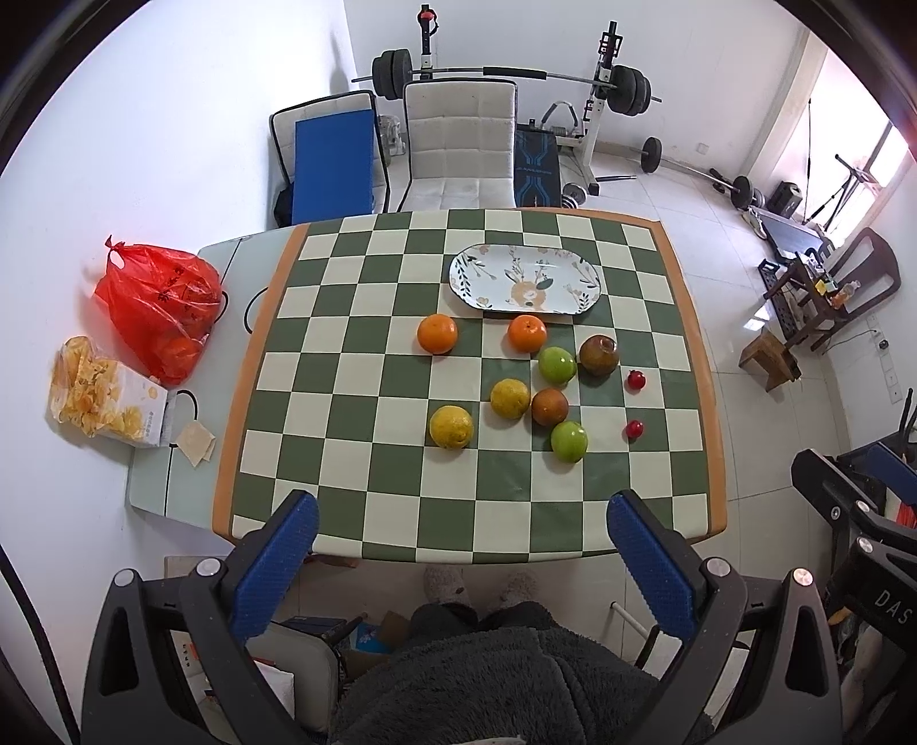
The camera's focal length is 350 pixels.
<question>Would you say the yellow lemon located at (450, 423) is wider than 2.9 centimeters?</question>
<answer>Yes.</answer>
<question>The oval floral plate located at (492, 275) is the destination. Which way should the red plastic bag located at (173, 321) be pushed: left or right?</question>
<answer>Right.</answer>
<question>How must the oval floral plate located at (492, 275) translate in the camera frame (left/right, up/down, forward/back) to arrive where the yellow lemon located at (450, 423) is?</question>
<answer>Left: 7.1 centimeters; down: 25.5 centimeters; back: 15.0 centimeters.</answer>
